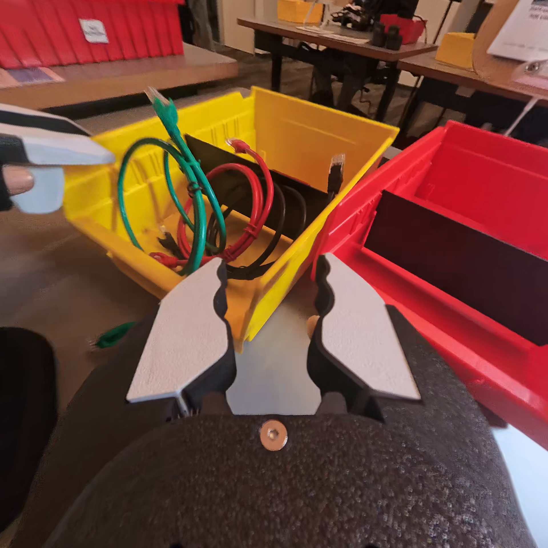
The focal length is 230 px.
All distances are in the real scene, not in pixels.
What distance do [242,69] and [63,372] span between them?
184.05 inches

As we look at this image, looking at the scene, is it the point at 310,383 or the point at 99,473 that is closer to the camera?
the point at 99,473

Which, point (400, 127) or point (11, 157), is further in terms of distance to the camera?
point (400, 127)

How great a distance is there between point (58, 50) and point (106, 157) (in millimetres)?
532

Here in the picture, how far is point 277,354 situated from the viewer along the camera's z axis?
201 mm

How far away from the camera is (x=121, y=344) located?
7.5 cm

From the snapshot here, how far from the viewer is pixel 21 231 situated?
0.26 metres

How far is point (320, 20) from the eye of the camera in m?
1.59

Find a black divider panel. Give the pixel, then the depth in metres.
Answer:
[213, 151], 0.252 metres

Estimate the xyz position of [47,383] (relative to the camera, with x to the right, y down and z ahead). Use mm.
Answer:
(-156, 76, 158)

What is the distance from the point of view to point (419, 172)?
310mm

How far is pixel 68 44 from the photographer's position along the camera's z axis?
458 mm

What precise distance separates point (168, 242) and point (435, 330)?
256 millimetres

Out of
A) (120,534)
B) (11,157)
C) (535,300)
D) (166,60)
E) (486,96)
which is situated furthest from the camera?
(486,96)

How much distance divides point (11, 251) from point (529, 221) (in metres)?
0.61

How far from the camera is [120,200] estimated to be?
0.21 metres

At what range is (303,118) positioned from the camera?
0.31m

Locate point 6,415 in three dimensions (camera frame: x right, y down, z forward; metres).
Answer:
(-0.168, 0.089, 0.144)
